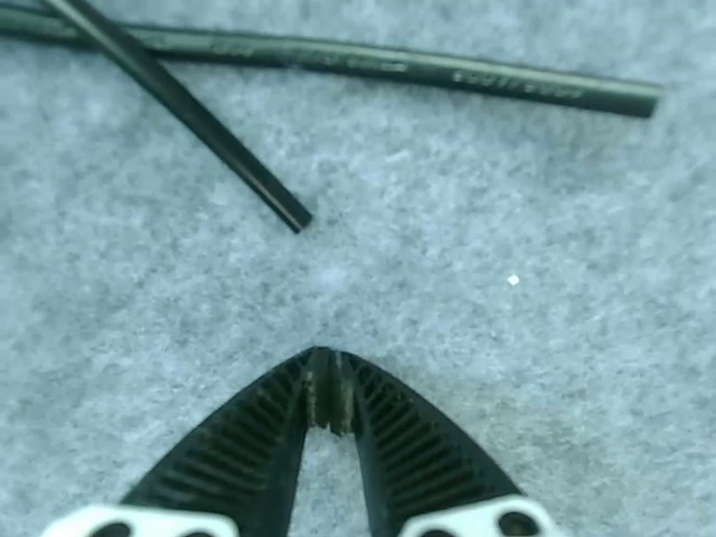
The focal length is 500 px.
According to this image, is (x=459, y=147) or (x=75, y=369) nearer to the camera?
(x=459, y=147)

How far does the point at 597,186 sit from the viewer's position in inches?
3.71

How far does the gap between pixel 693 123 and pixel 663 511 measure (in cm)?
10.4

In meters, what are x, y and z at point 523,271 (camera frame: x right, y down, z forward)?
(0.031, 0.001, 0.102)

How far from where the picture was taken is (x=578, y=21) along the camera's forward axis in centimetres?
8.3

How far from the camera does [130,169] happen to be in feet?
0.315

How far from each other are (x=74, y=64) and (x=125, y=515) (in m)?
0.074

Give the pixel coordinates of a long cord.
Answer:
[337,62]

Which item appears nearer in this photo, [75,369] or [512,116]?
[512,116]

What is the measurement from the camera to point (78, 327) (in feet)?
0.369

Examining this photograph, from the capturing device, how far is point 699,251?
101 mm

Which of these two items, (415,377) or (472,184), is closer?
(472,184)

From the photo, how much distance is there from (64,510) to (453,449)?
0.117m

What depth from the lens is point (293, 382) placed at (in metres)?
0.105

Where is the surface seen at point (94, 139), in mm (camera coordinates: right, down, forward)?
(-51, -24, 93)

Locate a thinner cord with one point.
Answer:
(214, 147)

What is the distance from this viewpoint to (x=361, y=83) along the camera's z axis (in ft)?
0.288

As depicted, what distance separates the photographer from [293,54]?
83mm

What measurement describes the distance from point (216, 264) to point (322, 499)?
71 mm
